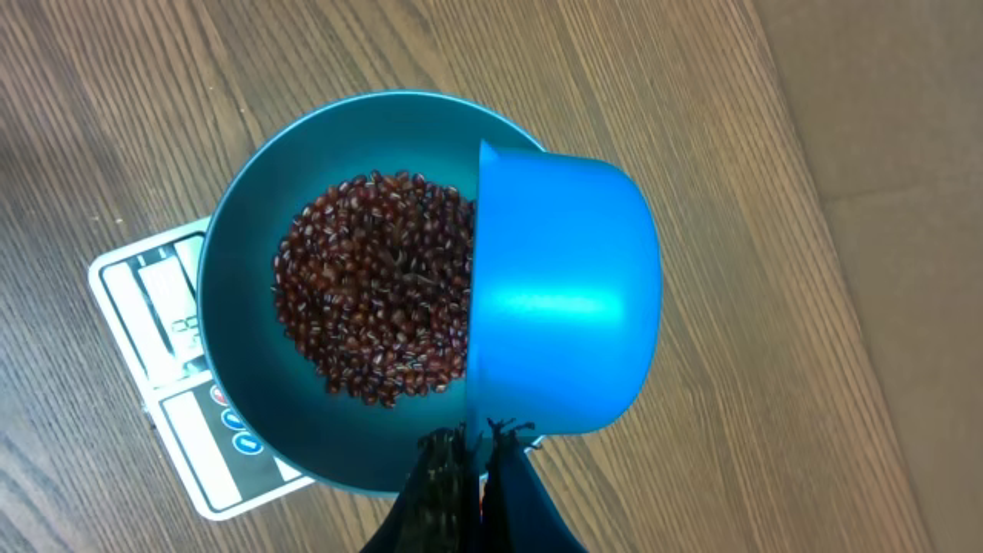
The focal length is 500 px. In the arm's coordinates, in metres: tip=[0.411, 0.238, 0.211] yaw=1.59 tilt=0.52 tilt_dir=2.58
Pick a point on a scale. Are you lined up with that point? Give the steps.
Scale: pixel (234, 475)
Spot straight below the gripper: (391, 341)
Gap right in the image ≈ -0.078 m
Gap up in the image ≈ -0.074 m
Image right, in the arm's axes = (cos(yaw), sin(yaw)) = (cos(1.59), sin(1.59)) = (-0.019, 1.000)
Image up, in the arm's axes = (-sin(yaw), cos(yaw)) = (-1.000, -0.019)
Move = gap right × image right + gap up × image up = -0.078 × (-0.019, 1.000) + (-0.074) × (-1.000, -0.019) = (0.075, -0.077) m
Goal = tip + move = (0.411, 0.238) + (0.075, -0.077) = (0.486, 0.161) m
Distance to move = √(0.075² + (-0.077)²) = 0.107 m
Lined up (within 0.02 m)? 0.107 ≥ 0.02, so no
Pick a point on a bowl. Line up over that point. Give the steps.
Bowl: pixel (415, 131)
Spot straight below the gripper: (391, 341)
Gap right in the image ≈ 0.007 m
Gap up in the image ≈ 0.100 m
Image right, in the arm's axes = (cos(yaw), sin(yaw)) = (cos(1.59), sin(1.59)) = (-0.019, 1.000)
Image up, in the arm's axes = (-sin(yaw), cos(yaw)) = (-1.000, -0.019)
Move = gap right × image right + gap up × image up = 0.007 × (-0.019, 1.000) + 0.100 × (-1.000, -0.019) = (-0.100, 0.005) m
Goal = tip + move = (0.411, 0.238) + (-0.100, 0.005) = (0.311, 0.243) m
Distance to move = √((-0.100)² + 0.005²) = 0.100 m
Lined up already (within 0.02 m)? 0.100 ≥ 0.02, so no
